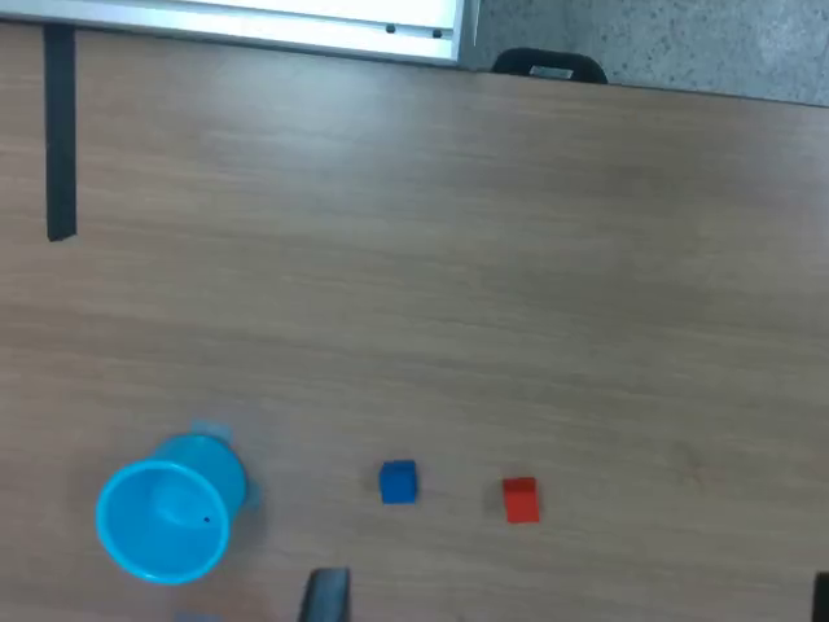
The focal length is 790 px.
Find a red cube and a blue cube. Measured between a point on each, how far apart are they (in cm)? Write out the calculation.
Red cube: pixel (520, 491), depth ~ 61.1 cm
Blue cube: pixel (398, 473), depth ~ 61.4 cm
Offset in the image plane ~ 9.5 cm
Depth offset = 61.4 - 61.1 = 0.3 cm
Straight-line distance = sqrt(offset in the image plane**2 + depth offset**2) = sqrt(9.5**2 + 0.3**2) = 9.5 cm
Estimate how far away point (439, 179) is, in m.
0.578
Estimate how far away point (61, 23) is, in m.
0.570
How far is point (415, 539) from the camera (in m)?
0.652
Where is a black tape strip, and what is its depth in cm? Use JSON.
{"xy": [58, 35], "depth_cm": 57.3}
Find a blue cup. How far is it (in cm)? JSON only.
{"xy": [169, 508], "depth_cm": 65.9}
